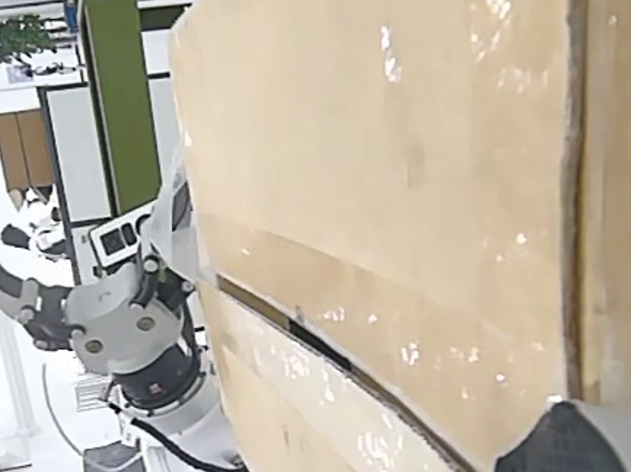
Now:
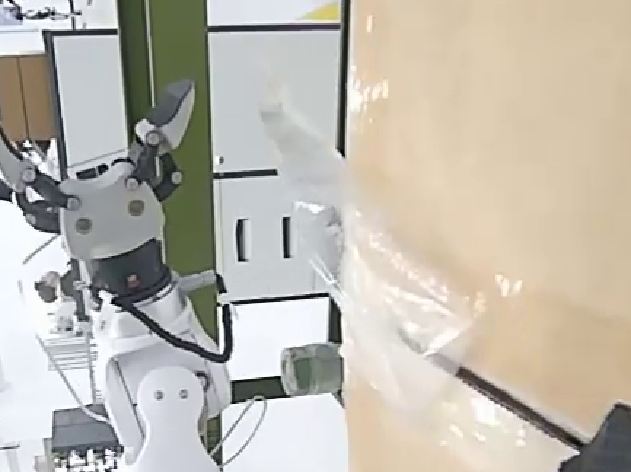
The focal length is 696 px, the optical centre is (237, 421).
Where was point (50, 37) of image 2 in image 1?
[44, 92]
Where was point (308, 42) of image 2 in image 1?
hidden
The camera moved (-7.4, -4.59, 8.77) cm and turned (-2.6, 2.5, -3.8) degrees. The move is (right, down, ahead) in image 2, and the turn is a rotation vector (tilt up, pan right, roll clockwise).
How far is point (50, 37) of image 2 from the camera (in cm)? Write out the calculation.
In image 1: (44, 92)
Lens distortion: too large to triangulate
Estimated depth ~ 153.7 cm
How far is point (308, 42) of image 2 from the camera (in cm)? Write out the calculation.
In image 1: hidden, so can't triangulate
Estimated depth ~ 160.4 cm
